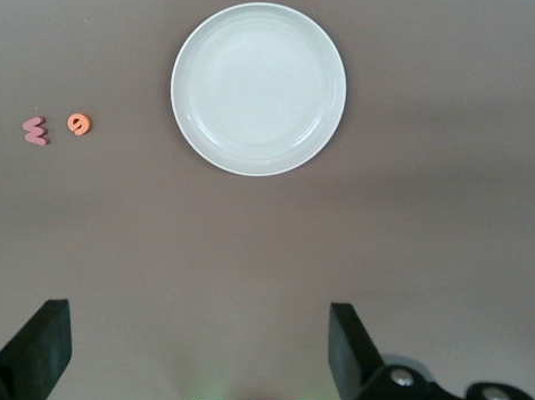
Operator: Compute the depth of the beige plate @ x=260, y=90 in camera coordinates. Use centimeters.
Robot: 52 cm.
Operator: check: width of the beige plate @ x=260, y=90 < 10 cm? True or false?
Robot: False.
